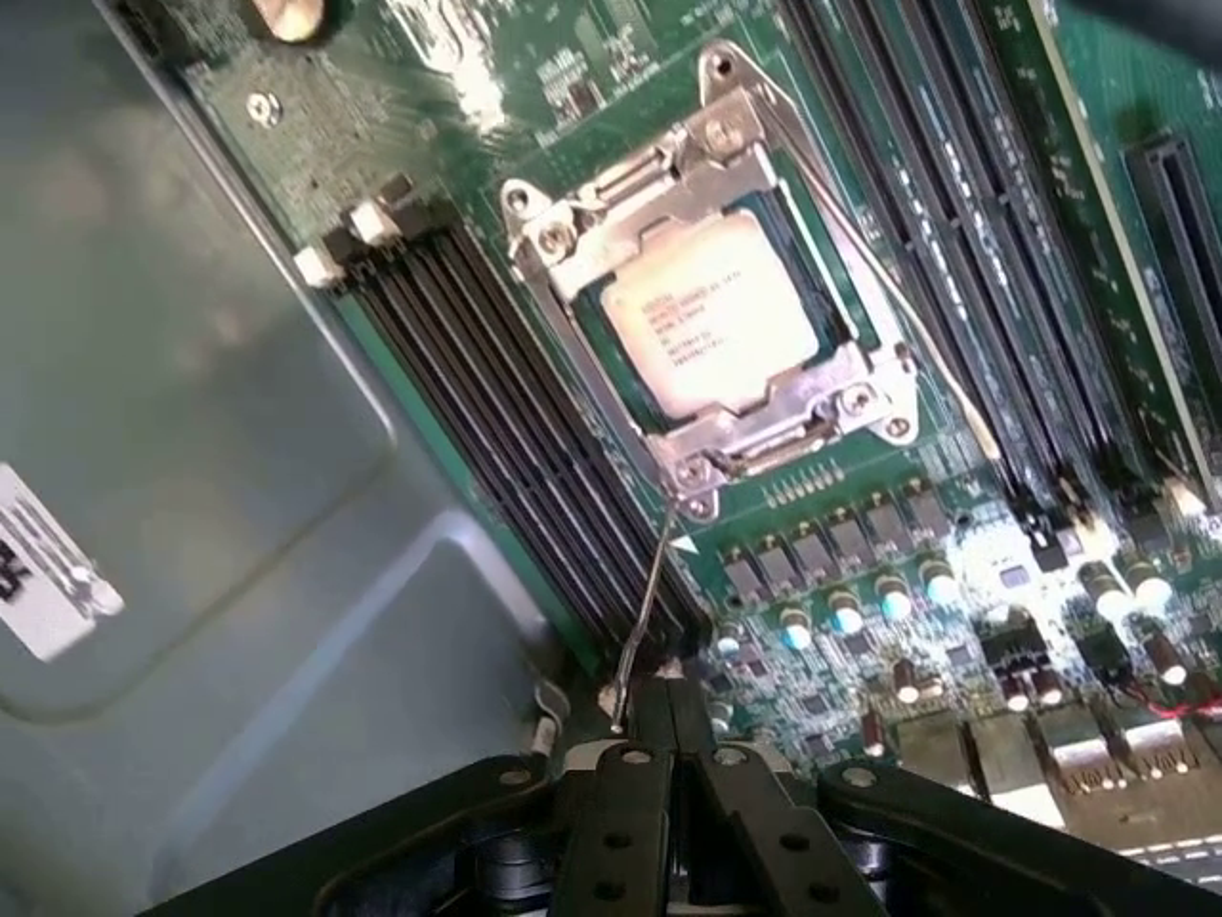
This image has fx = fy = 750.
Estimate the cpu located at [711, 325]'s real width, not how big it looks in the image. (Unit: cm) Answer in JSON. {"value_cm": 4.2}
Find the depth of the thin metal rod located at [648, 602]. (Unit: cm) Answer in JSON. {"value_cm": 22.2}
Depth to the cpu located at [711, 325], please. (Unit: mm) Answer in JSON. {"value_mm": 182}
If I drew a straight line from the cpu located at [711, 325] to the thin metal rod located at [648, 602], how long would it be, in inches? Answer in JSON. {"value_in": 3.4}
